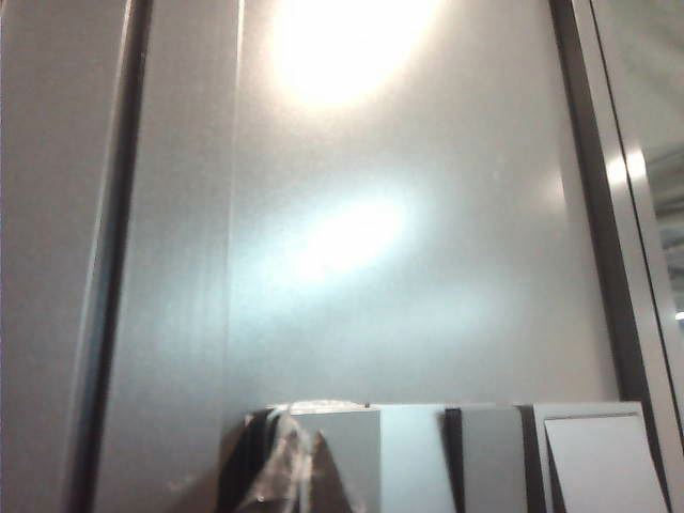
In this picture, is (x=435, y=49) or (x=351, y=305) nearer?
(x=351, y=305)

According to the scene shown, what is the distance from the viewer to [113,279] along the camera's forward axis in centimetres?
9.8

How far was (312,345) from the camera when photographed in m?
0.143

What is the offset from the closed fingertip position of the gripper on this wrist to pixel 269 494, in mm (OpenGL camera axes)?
(-4, 0, 17)

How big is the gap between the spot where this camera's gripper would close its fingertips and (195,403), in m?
0.024

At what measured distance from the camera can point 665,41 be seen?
7.244ft

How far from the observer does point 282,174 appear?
0.152 meters

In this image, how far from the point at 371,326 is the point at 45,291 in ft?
0.314

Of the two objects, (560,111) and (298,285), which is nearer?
(298,285)

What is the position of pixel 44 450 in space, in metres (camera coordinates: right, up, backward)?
(-0.051, -0.032, -0.081)

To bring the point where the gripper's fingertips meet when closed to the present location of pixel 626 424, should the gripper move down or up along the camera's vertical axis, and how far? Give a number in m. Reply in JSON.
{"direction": "down", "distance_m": 0.032}

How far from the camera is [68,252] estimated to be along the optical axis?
92mm

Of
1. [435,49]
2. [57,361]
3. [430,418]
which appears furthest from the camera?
[435,49]

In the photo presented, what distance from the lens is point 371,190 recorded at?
0.574 ft

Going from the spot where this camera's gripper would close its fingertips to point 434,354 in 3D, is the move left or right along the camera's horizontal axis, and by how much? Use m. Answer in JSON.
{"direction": "right", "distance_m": 0.039}

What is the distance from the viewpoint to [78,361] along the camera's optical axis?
3.47 inches

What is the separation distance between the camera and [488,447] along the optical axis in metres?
0.151

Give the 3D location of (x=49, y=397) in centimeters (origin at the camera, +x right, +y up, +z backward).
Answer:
(-5.2, -2.4, -8.3)

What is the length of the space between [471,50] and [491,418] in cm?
17.8

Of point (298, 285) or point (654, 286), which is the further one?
point (654, 286)

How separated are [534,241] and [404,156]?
0.275 feet

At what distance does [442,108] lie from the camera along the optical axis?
21.5 cm

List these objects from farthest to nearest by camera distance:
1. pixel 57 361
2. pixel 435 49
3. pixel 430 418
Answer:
pixel 435 49
pixel 430 418
pixel 57 361

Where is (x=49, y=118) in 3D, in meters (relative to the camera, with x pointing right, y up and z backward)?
(-0.060, 0.028, -0.096)

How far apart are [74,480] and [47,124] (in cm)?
6.7

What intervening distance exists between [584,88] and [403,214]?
17.7cm
